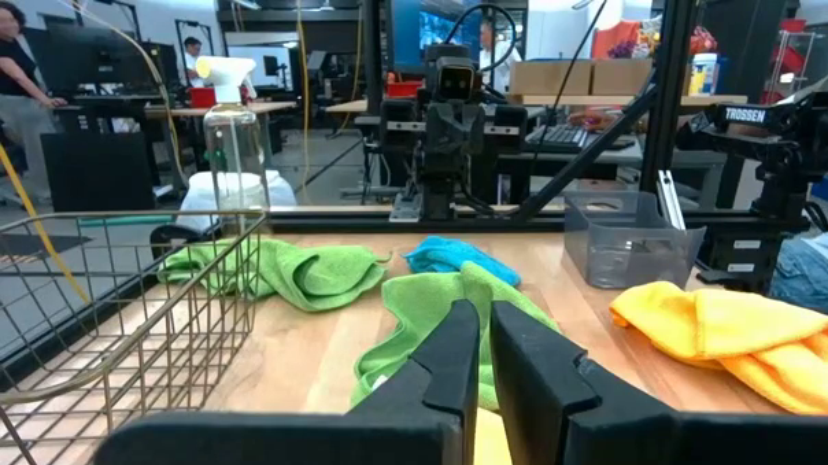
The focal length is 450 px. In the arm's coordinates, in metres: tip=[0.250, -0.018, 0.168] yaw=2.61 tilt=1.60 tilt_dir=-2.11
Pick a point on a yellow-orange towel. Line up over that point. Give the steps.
Yellow-orange towel: pixel (790, 349)
Where the gripper would land: below the image
Offset right in the image ~ 0.265 m
Offset up in the image ~ 0.209 m
Image right, in the arm's axes = (cos(yaw), sin(yaw)) = (cos(2.61), sin(2.61)) = (-0.862, 0.507)
Image up, in the arm's axes = (-sin(yaw), cos(yaw)) = (-0.507, -0.862)
Move = offset right * image right + offset up * image up = 0.265 * (-0.862, 0.507) + 0.209 * (-0.507, -0.862) = (-0.334, -0.046) m
Target = tip + move = (0.250, -0.018) + (-0.334, -0.046) = (-0.084, -0.064) m
Distance to move = sqrt((-0.334)**2 + (-0.046)**2) = 0.337 m
Lined up before moving (within 0.02 m)? 0.337 >= 0.02, so no
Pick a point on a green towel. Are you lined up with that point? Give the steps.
Green towel: pixel (418, 294)
Where the gripper would land: below the image
Offset right in the image ~ -0.033 m
Offset up in the image ~ 0.282 m
Image right, in the arm's axes = (cos(yaw), sin(yaw)) = (cos(2.61), sin(2.61)) = (-0.862, 0.507)
Image up, in the arm's axes = (-sin(yaw), cos(yaw)) = (-0.507, -0.862)
Move = offset right * image right + offset up * image up = -0.033 * (-0.862, 0.507) + 0.282 * (-0.507, -0.862) = (-0.115, -0.260) m
Target = tip + move = (0.250, -0.018) + (-0.115, -0.260) = (0.135, -0.278) m
Distance to move = sqrt((-0.115)**2 + (-0.260)**2) = 0.284 m
Lined up (within 0.02 m)? 0.284 >= 0.02, so no
